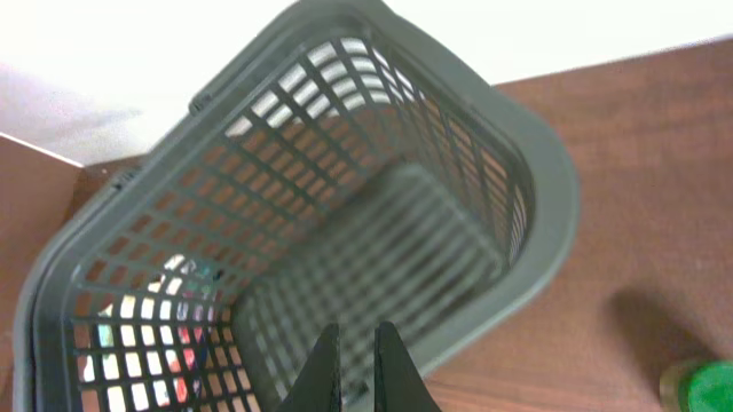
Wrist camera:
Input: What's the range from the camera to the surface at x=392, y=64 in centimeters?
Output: about 29.7 centimetres
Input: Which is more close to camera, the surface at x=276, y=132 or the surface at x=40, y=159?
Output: the surface at x=276, y=132
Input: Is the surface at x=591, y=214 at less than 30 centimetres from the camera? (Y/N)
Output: N
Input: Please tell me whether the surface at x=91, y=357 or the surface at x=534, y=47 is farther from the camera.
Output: the surface at x=534, y=47
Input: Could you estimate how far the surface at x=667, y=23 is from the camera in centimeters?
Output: about 41.1 centimetres
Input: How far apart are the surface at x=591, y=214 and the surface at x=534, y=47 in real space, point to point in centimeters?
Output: about 21.6 centimetres
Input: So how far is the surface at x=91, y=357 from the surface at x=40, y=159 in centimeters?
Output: about 78.0 centimetres
